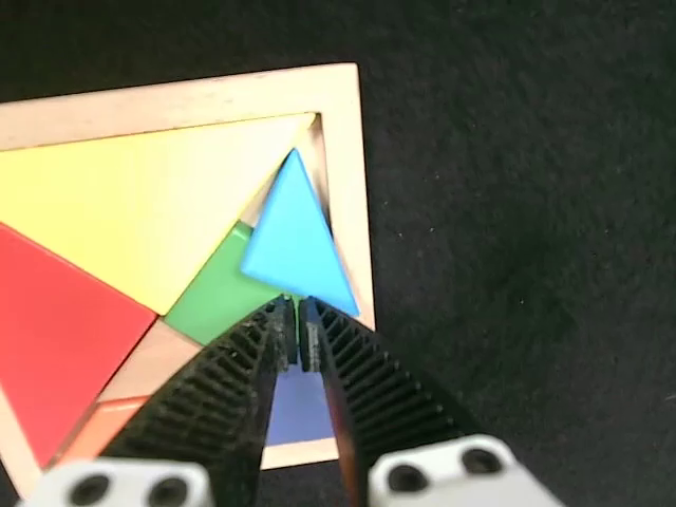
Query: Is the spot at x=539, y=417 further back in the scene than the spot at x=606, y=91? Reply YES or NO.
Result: YES.
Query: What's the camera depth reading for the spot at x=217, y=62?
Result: Around 0.122 m.
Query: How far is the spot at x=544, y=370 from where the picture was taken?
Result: Around 0.169 m.
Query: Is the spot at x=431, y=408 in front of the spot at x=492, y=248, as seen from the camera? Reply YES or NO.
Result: YES.
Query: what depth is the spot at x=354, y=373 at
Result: Around 0.102 m.
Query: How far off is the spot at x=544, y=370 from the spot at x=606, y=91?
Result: Around 0.094 m.
